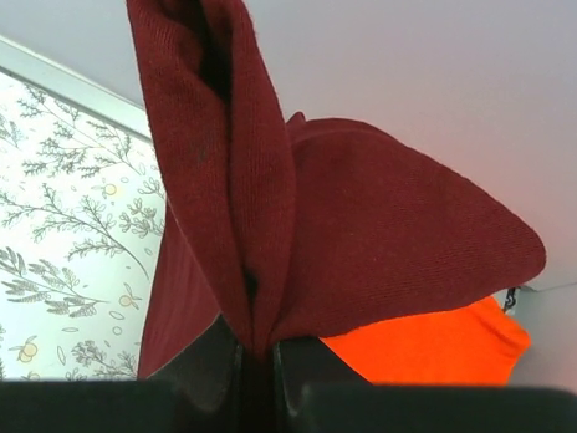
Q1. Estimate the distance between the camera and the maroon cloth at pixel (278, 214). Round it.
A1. 10 centimeters

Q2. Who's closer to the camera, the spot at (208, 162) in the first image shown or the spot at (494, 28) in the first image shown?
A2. the spot at (208, 162) in the first image shown

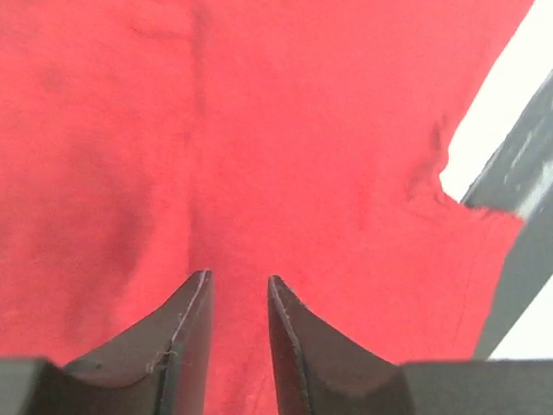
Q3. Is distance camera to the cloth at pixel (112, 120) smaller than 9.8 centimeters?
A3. no

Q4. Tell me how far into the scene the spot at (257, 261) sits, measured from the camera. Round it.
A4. 25 centimeters

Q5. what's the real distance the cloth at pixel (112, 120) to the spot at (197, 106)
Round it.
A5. 4 centimeters

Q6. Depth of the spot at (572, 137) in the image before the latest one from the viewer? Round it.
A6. 26 centimeters

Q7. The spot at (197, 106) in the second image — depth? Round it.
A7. 20 centimeters

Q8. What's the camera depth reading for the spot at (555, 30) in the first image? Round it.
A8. 21 centimeters

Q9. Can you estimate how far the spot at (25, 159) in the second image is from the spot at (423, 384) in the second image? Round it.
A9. 19 centimeters

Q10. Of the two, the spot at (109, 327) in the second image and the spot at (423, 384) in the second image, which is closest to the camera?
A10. the spot at (423, 384) in the second image

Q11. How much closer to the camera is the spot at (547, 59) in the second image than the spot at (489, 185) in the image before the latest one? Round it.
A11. 6 centimeters

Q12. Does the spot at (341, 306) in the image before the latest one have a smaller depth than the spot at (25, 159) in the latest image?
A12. yes

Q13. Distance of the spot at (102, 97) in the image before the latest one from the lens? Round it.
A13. 40 centimeters

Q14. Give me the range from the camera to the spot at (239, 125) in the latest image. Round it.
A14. 22 centimeters

